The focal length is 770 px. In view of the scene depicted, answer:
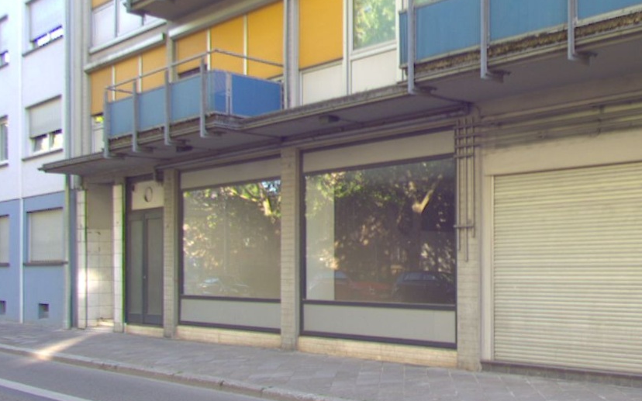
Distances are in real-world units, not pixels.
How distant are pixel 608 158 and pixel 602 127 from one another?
14.7 inches

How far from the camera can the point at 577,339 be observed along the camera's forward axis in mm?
9070

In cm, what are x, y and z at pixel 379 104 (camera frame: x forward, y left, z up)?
(1055, -82, 126)

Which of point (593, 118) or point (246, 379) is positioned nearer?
point (593, 118)

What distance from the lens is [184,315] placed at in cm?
1613

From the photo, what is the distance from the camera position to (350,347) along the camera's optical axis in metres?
12.2

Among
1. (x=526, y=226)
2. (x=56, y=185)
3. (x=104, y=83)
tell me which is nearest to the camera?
(x=526, y=226)

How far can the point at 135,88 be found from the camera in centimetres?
1483

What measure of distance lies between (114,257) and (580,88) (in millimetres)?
12214

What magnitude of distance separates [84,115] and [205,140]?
7.29m

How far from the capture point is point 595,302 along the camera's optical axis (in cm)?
892

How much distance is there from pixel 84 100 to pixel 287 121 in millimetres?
9420

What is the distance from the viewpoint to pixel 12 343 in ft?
58.2

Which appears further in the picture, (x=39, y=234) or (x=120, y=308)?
(x=39, y=234)

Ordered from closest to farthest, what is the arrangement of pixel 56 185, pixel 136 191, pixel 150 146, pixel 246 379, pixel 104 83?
pixel 246 379, pixel 150 146, pixel 136 191, pixel 104 83, pixel 56 185

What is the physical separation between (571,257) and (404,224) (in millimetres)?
11460

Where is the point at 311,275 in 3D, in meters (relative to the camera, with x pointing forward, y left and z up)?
(13.41, 0.13, -1.26)

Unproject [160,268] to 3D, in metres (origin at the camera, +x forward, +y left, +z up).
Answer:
(16.96, 3.28, -1.41)

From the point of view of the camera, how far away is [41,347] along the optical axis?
1655 centimetres

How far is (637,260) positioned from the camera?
8.50m

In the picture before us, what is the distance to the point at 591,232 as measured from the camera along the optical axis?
900cm

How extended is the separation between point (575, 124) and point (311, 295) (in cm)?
584

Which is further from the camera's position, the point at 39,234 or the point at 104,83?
the point at 39,234
